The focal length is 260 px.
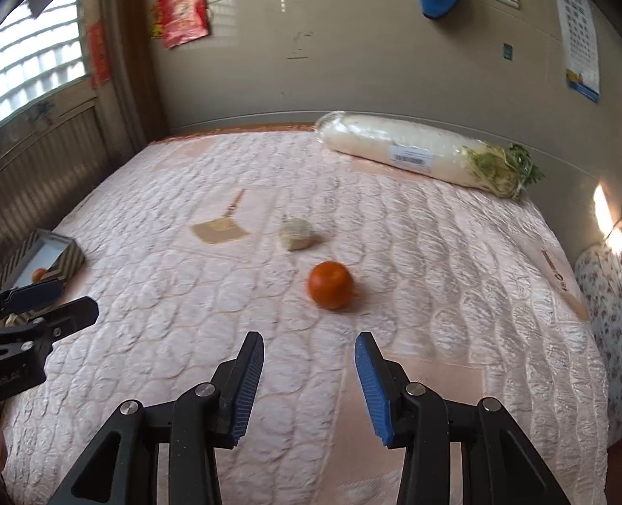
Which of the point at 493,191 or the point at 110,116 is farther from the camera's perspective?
the point at 110,116

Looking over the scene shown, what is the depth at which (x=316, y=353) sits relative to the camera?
0.544ft

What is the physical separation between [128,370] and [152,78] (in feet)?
2.86

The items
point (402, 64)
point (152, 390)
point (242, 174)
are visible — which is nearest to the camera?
point (152, 390)

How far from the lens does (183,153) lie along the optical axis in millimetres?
471

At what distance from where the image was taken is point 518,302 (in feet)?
0.57

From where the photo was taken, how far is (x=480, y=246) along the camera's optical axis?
227 mm

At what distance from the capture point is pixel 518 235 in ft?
0.78

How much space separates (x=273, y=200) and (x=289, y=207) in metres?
0.03

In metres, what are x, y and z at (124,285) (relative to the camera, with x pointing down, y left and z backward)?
(0.030, 0.192, -0.218)

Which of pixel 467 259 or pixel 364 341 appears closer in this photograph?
pixel 364 341

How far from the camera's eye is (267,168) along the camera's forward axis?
371mm

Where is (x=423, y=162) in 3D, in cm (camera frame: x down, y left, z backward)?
(-12.0, -14.6, -30.8)

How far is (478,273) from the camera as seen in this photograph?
0.671 feet

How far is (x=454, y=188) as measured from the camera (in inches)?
12.24

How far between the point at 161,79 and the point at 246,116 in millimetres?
338

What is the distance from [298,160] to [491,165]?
275 millimetres
